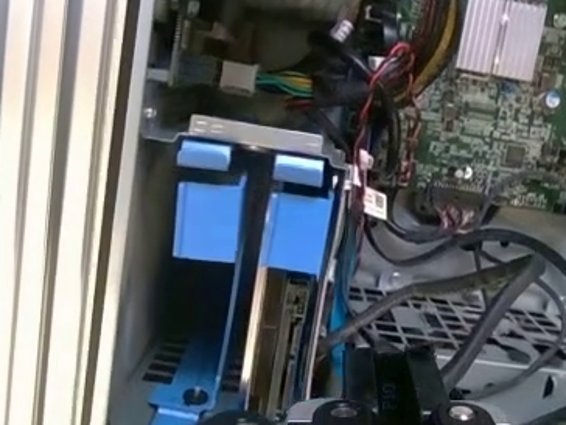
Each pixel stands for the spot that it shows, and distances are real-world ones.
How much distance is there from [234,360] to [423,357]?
0.139 metres

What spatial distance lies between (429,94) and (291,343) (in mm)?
176

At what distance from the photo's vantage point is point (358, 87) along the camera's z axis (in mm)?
284

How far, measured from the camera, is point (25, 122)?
13.98 inches

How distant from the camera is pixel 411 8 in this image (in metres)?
0.322

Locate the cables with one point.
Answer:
(509,271)

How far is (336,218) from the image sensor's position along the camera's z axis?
0.689ft

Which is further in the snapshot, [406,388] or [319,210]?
[319,210]

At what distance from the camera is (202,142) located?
0.679 feet

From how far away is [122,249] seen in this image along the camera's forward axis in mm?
202

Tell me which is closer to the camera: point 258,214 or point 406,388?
point 406,388

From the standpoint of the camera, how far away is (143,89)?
19.4 centimetres

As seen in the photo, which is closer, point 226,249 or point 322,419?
point 322,419

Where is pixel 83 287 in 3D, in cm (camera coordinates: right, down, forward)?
(-11.6, 4.3, 37.4)

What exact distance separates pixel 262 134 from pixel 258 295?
0.193ft

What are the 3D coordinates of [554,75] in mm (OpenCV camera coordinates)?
(153, -77, 333)

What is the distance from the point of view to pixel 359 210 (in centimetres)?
29.0

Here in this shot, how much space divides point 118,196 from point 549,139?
0.252 m
